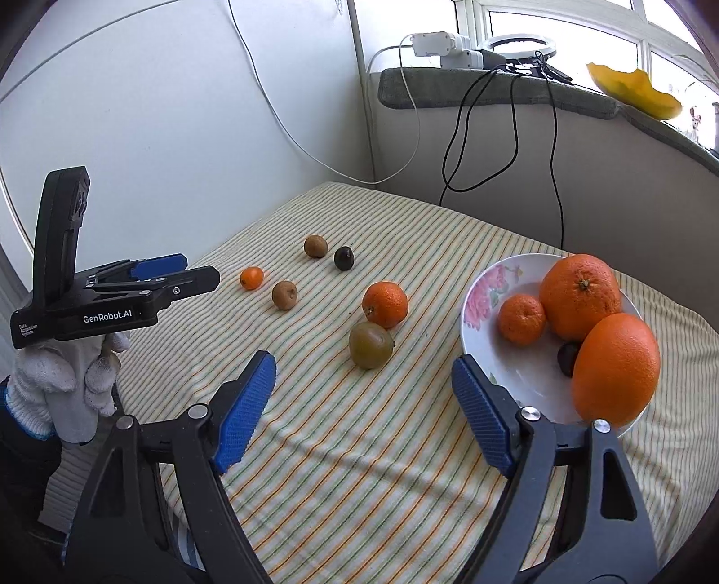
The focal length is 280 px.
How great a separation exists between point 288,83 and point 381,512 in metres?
0.523

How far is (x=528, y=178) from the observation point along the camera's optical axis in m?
0.356

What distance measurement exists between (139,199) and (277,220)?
21.0 cm

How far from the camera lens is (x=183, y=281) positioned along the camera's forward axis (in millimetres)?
161

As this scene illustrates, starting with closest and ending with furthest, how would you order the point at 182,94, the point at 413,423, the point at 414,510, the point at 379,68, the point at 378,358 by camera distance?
1. the point at 414,510
2. the point at 413,423
3. the point at 378,358
4. the point at 182,94
5. the point at 379,68

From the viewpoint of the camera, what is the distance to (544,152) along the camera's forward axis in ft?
1.021

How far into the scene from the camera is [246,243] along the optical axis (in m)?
0.360

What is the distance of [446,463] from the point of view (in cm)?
13.7

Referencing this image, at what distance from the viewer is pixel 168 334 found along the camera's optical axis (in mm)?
247

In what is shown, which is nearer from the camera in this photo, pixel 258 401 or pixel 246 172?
pixel 258 401

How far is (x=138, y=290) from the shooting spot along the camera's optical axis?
0.132m

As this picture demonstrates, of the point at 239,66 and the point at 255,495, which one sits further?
the point at 239,66

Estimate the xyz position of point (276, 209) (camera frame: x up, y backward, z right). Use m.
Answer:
(0.125, -0.436, -0.142)

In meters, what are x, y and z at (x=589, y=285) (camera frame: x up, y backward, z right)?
(-0.002, -0.146, 0.162)

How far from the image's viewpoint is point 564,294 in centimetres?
15.9

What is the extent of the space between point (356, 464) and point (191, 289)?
0.159m

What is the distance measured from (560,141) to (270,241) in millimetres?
443

